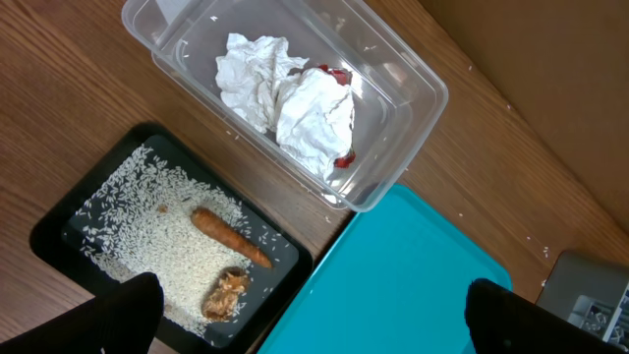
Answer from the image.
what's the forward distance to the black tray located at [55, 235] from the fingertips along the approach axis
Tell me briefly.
Around 22.5 cm to go.
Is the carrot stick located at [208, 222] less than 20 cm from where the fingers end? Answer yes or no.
No
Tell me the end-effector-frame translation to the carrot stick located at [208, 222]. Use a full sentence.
Shift 12.9 cm to the left, 14.5 cm down and 25.0 cm forward.
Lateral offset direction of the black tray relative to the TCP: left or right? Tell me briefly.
Left, I think.
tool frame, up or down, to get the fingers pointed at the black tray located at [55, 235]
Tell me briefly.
Shift down.
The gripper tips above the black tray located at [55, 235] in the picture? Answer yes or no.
No.
